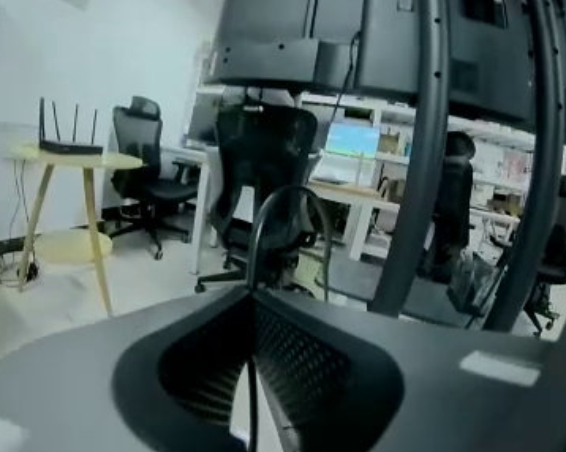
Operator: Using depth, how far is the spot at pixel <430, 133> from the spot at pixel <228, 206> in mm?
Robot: 983 mm
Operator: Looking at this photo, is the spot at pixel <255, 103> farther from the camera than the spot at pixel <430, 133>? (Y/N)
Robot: Y
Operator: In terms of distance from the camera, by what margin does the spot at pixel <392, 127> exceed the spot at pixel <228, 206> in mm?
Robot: 1094 mm
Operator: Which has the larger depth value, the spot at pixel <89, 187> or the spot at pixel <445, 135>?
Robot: The spot at pixel <89, 187>
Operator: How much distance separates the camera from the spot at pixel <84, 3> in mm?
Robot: 742 mm
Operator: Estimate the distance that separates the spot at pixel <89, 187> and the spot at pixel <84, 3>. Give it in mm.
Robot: 1265 mm
